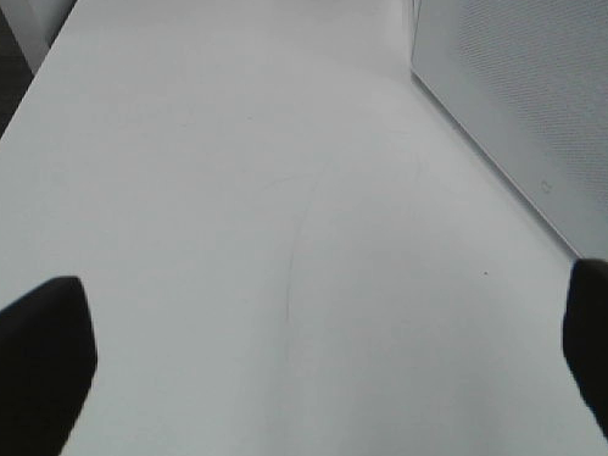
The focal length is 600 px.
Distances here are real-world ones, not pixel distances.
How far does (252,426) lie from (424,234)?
0.572ft

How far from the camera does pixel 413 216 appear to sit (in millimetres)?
440

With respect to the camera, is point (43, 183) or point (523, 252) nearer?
point (523, 252)

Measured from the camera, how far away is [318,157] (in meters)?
0.48

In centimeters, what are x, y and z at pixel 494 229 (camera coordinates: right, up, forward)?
(13.8, -0.1, 43.2)

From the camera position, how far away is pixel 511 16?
1.228ft

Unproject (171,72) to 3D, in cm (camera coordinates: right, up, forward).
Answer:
(-12.0, 14.1, 54.2)

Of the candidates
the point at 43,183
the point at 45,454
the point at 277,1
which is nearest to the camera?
the point at 45,454

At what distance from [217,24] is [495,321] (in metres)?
0.38

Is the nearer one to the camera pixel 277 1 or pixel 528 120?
pixel 528 120

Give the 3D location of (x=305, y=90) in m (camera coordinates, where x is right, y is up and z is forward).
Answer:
(0.001, 0.121, 0.523)

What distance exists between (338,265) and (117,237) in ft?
0.52

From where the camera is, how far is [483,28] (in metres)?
0.41

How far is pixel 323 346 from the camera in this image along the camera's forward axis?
38.5cm

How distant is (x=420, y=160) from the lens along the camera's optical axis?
0.47m

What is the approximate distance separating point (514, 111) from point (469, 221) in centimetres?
8.5

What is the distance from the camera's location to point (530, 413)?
1.173 ft

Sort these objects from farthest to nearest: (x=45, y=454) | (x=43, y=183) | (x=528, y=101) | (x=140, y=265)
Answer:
(x=43, y=183) → (x=140, y=265) → (x=528, y=101) → (x=45, y=454)

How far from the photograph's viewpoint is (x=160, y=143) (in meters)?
0.49

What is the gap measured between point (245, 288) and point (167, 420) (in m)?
0.09

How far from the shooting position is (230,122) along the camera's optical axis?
0.50 meters

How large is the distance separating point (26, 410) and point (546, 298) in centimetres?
36.2

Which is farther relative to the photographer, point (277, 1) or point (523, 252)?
point (277, 1)
